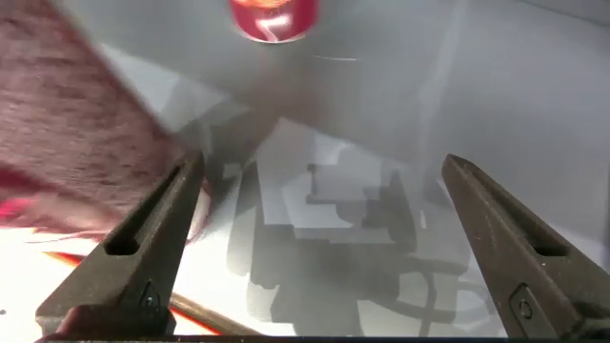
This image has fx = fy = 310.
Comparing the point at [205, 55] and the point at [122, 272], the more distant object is the point at [205, 55].
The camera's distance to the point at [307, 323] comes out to 15.9 cm.
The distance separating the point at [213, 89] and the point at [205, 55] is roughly 3.1 cm.
